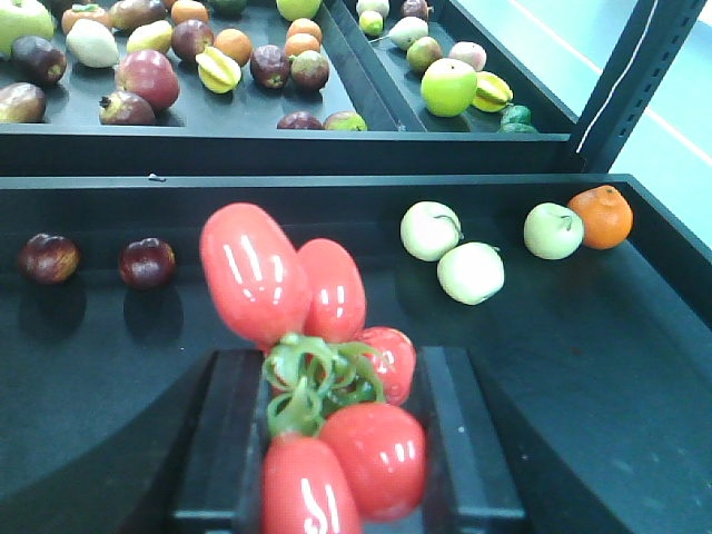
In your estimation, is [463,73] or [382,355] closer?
[382,355]

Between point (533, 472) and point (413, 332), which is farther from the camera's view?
point (413, 332)

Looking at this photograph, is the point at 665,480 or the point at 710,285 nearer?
the point at 665,480

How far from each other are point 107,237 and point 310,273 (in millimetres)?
666

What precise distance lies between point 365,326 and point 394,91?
580mm

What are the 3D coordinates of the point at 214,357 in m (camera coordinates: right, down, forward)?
(-0.027, 0.024, 0.114)

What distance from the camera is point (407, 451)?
0.316 feet

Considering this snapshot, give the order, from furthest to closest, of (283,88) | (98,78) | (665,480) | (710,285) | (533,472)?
(283,88)
(98,78)
(710,285)
(665,480)
(533,472)

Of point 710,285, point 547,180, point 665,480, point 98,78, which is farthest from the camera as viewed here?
point 98,78

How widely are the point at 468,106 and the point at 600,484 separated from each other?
29.23 inches

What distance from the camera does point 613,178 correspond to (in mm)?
921

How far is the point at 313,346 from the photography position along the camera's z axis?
11.1 cm

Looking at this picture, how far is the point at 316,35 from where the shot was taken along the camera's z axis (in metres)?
1.17

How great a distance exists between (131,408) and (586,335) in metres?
0.57

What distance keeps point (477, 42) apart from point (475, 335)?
35.03 inches

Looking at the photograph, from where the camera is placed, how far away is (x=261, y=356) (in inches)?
4.29

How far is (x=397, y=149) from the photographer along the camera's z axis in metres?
0.90

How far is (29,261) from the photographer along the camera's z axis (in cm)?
61.1

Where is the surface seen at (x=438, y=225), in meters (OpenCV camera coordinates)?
(0.130, -0.023, 0.748)

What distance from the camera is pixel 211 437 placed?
8.7 cm

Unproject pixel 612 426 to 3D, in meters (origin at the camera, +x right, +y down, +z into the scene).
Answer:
(0.307, 0.211, 0.631)

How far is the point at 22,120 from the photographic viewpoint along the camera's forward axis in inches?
32.09

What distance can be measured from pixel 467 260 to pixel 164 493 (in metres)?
0.65
